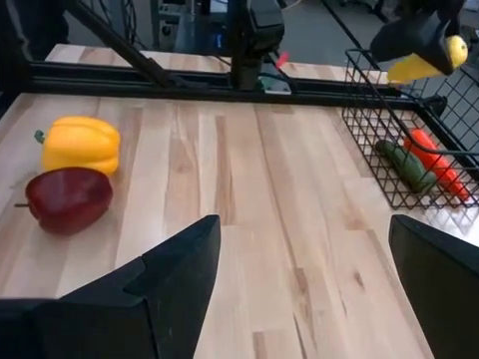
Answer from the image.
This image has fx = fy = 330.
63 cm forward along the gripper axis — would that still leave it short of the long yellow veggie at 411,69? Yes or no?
No.
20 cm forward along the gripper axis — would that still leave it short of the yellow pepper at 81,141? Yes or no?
Yes.
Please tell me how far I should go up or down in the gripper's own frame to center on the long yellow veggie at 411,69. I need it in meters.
up by 0.039
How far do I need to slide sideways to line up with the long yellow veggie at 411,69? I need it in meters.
right by 0.161
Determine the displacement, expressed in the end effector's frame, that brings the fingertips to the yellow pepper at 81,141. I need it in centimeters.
left by 23.6; down by 3.4; forward by 25.7
